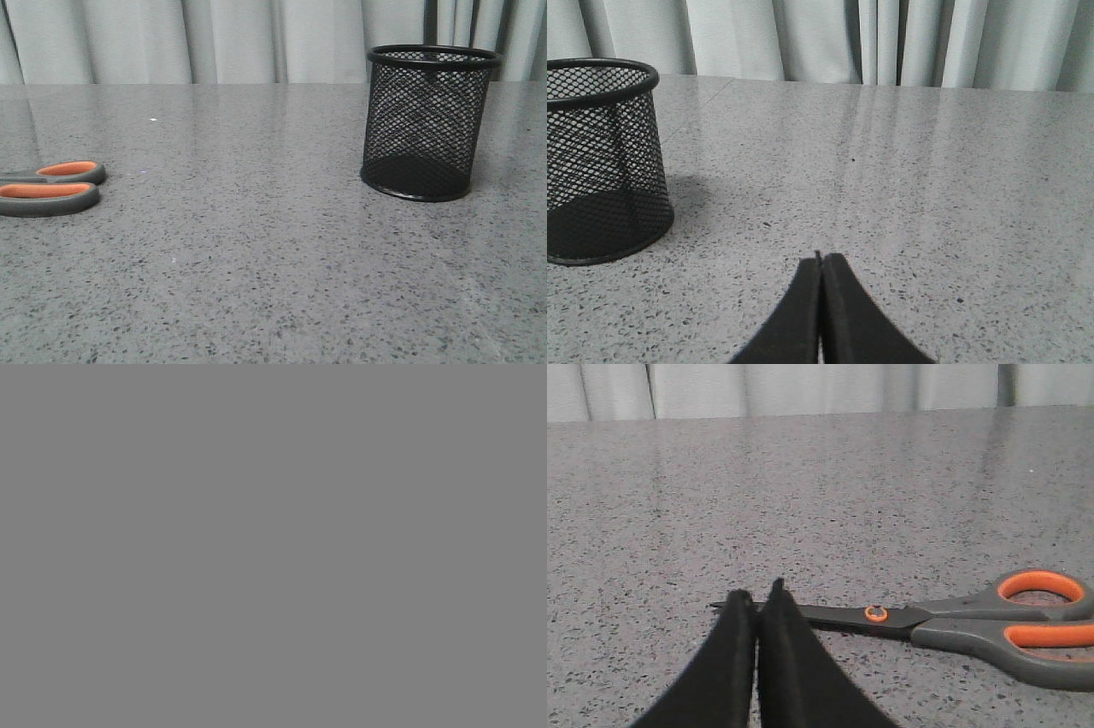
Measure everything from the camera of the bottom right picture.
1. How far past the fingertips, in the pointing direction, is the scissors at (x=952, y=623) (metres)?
That'd be 0.105 m.
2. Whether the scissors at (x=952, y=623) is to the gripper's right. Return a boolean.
True
